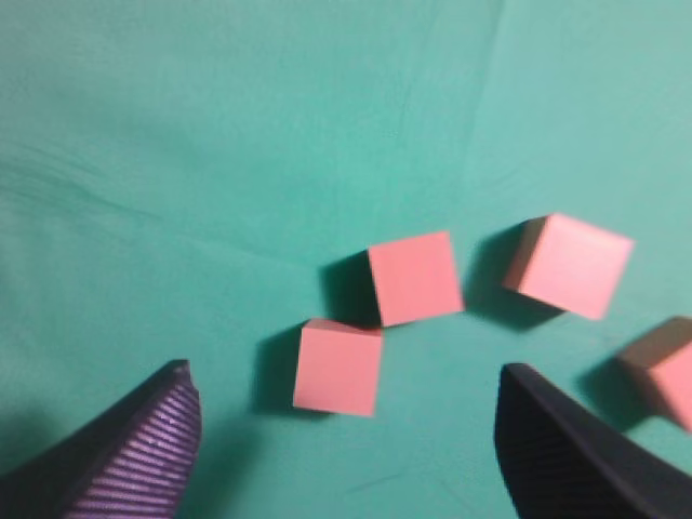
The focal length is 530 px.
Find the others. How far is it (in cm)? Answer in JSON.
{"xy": [414, 277], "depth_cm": 19.9}
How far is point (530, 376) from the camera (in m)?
0.11
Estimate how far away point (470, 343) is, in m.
0.23
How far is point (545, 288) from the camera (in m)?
0.20
